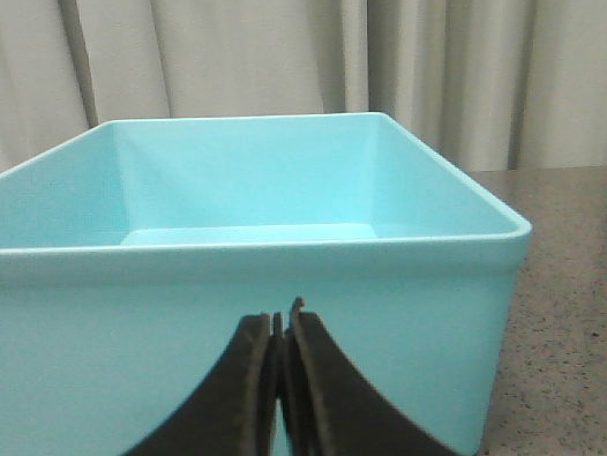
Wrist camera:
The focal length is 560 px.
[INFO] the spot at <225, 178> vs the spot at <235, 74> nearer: The spot at <225, 178>.
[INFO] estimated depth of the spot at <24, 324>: 0.20m.
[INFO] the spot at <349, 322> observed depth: 0.20m.
